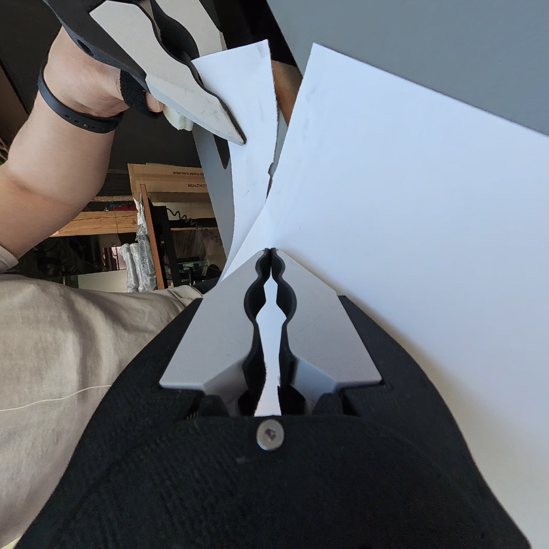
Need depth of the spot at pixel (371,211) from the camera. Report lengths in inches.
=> About 3.4 in.
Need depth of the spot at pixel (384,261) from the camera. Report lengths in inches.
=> About 3.4 in.
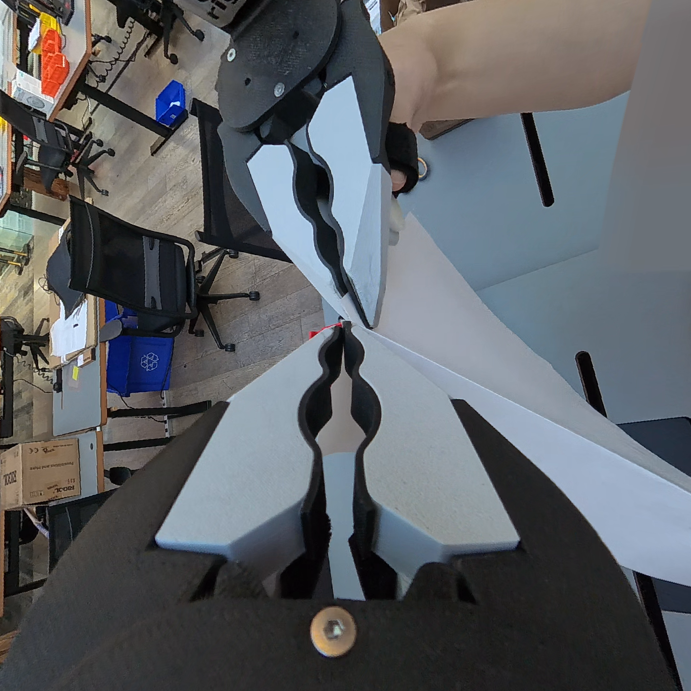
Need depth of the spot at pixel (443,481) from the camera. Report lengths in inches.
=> About 2.9 in.
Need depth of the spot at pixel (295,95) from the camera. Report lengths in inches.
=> About 7.1 in.
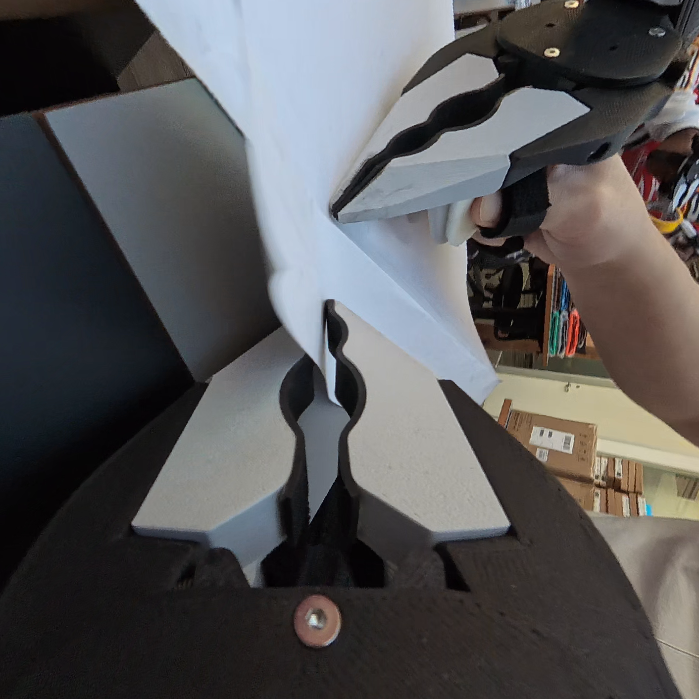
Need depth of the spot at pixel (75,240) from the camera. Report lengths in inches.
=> About 3.0 in.
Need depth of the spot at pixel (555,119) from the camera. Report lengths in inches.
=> About 6.0 in.
